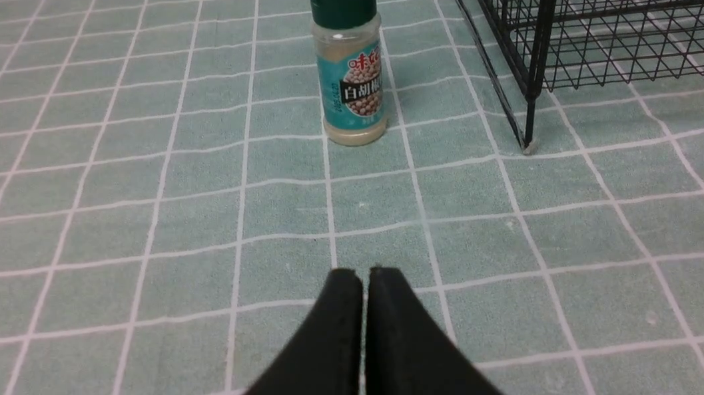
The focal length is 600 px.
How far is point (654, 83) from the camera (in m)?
0.38
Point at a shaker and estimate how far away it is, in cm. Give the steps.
Location: (348, 49)
Opposite edges: (315, 53), (380, 49)
Span in pixels = √((380 - 315)² + (53 - 49)²) = 65 px
Real span ≈ 3.5 cm
Depth = focal length · real span / span in pixels = 600 · 3.5 / 65 = 32.3 cm
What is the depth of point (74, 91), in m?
0.42
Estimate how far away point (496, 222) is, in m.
0.30
